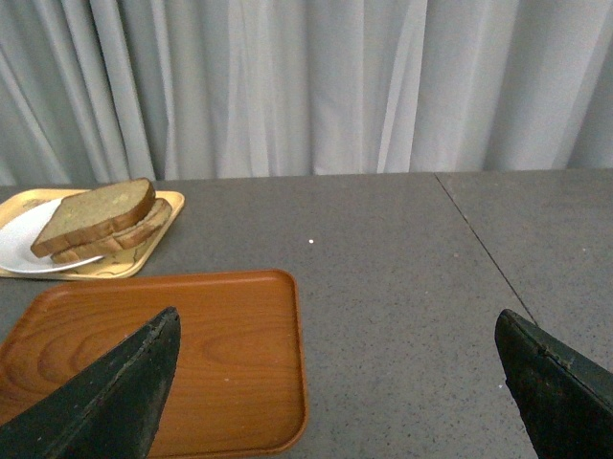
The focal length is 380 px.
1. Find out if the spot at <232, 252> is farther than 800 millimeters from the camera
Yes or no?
No
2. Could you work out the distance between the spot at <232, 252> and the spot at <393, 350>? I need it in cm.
25.3 centimeters
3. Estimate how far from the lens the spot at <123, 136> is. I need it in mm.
675 millimeters
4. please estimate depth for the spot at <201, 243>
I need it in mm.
546 millimeters
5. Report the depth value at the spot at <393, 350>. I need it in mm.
384 millimeters
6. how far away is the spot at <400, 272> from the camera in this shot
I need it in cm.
48.6 centimeters
